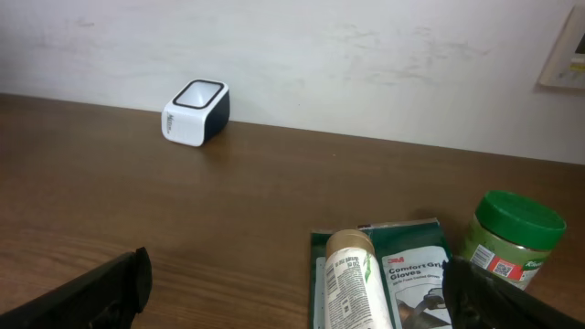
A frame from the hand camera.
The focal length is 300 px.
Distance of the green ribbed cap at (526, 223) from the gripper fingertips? 25.9 centimetres
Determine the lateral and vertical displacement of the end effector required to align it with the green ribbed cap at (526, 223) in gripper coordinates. right 20.3 centimetres / down 8.1 centimetres
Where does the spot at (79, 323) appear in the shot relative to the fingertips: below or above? below
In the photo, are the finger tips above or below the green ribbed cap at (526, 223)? below
